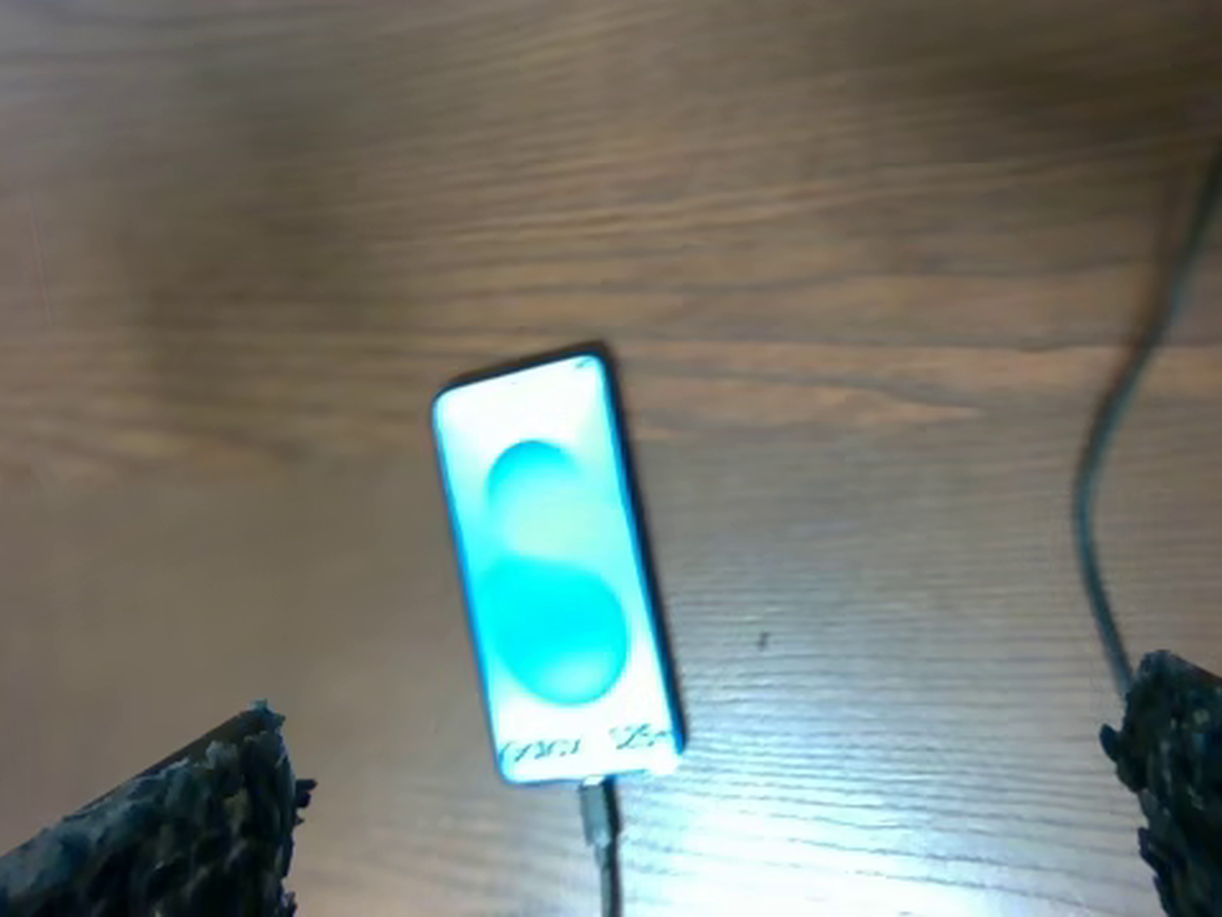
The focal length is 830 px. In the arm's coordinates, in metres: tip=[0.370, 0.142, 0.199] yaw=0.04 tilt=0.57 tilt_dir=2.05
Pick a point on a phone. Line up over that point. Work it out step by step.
Phone: at (561, 589)
Where the gripper would land: (830, 599)
Error right in the picture ~ -0.100 m
Error up in the picture ~ 0.001 m
Picture right, in the arm's axes = (cos(yaw), sin(yaw)) = (cos(0.04), sin(0.04)) = (0.999, 0.040)
Picture up, in the arm's axes = (-sin(yaw), cos(yaw)) = (-0.040, 0.999)
Move = error right * picture right + error up * picture up = -0.100 * (0.999, 0.040) + 0.001 * (-0.040, 0.999) = (-0.100, -0.003) m
Goal = tip + move = (0.370, 0.142) + (-0.100, -0.003) = (0.270, 0.139) m
Length of the move = sqrt((-0.100)**2 + (-0.003)**2) = 0.100 m
Lined up to begin with (within 0.02 m)? 0.100 >= 0.02, so no
